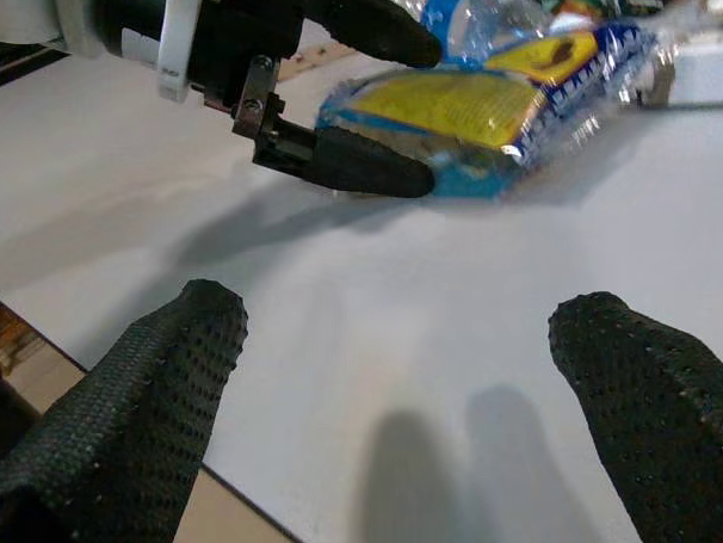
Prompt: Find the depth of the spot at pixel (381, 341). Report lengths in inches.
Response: 5.7 in

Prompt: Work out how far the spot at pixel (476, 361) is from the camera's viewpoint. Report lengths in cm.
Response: 13.0 cm

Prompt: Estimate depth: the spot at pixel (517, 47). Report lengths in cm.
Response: 19.9 cm

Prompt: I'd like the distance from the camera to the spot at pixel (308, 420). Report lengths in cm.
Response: 13.4 cm

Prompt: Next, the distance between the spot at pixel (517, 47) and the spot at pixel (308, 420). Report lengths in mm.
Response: 170 mm

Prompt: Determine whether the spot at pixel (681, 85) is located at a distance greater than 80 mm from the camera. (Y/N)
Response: Y

